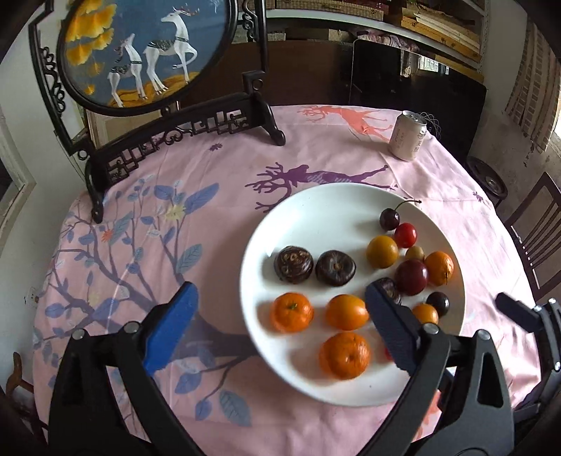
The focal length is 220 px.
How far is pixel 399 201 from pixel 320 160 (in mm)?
156

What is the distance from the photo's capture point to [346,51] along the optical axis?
2.430 feet

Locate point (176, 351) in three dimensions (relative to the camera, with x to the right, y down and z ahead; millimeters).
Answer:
(-107, 134, 175)

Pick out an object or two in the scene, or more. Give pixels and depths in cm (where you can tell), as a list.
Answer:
- white plate (309, 210): 25.9 cm
- orange (347, 312): 16.9 cm
- framed deer screen (147, 53)
- drink can (409, 140): 33.1 cm

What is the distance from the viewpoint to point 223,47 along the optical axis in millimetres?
268

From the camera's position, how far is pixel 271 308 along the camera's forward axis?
0.180 meters

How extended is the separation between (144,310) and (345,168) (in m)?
0.359

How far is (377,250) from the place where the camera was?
0.211 metres

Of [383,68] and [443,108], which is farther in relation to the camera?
[383,68]

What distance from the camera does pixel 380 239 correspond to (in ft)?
0.702

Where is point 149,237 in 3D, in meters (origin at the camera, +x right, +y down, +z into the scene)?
(-0.183, 0.021, 0.262)

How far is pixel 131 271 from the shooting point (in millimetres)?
231

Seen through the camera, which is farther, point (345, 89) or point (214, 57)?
point (345, 89)

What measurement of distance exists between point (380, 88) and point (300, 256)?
2.544m

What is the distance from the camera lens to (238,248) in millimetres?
247

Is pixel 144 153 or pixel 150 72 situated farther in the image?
pixel 144 153

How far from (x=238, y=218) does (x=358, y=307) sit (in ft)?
0.586

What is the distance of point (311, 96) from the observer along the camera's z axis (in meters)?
0.926
